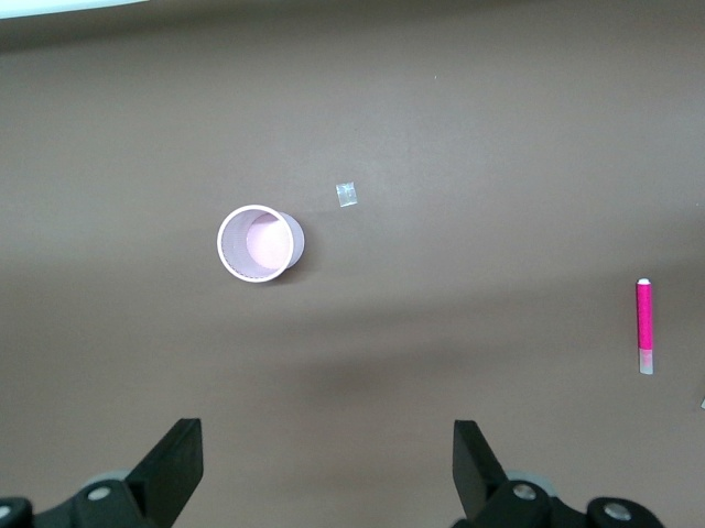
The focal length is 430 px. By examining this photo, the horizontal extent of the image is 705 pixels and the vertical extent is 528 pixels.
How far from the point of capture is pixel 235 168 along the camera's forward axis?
23.15 inches

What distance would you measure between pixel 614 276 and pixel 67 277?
2.536 feet

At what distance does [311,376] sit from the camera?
0.616 meters

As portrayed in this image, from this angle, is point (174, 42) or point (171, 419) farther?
point (171, 419)

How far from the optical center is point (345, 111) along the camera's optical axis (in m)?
0.572

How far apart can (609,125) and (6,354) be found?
0.917 metres

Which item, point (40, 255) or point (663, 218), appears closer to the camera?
point (663, 218)

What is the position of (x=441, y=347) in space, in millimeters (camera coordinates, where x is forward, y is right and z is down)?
(602, 120, 110)

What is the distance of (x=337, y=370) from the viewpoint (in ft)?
2.011

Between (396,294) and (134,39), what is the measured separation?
1.637 feet

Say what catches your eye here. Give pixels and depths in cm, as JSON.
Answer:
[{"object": "pink cup", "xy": [259, 245], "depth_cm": 59.3}, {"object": "pink marker", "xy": [644, 326], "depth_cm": 57.9}]

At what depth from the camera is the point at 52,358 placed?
0.630m

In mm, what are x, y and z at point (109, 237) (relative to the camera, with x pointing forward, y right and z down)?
(607, -352, -46)

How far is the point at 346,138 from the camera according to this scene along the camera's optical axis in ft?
1.889

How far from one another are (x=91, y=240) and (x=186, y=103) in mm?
238

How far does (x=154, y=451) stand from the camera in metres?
0.126

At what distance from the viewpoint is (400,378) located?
0.610m
